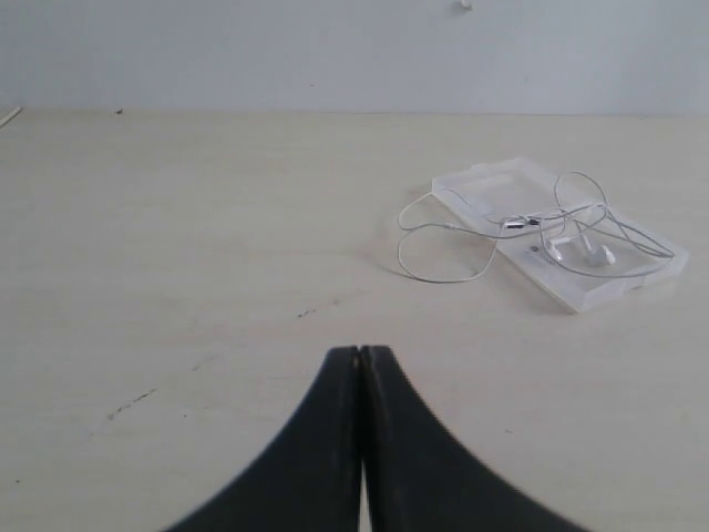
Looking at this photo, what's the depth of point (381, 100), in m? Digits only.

0.656

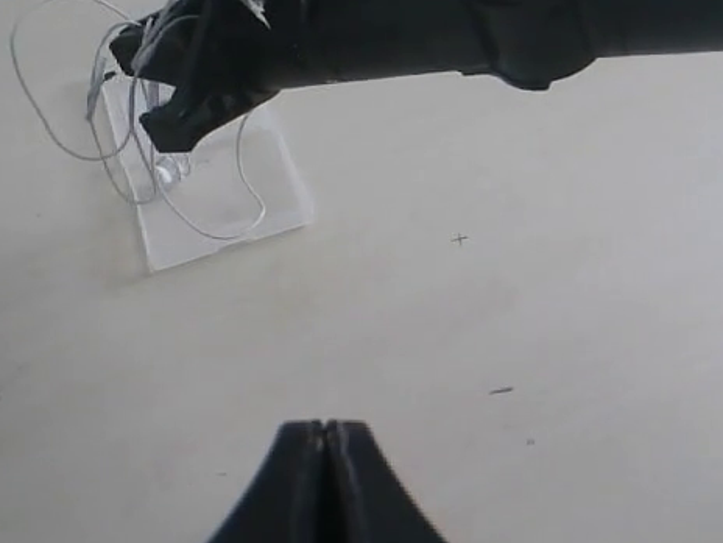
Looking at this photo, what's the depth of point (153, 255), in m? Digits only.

0.494

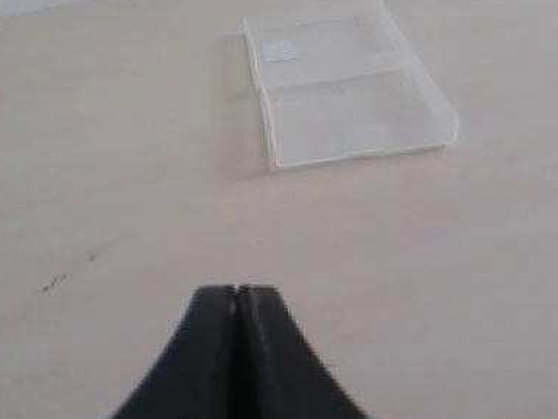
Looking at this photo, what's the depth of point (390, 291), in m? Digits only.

0.354

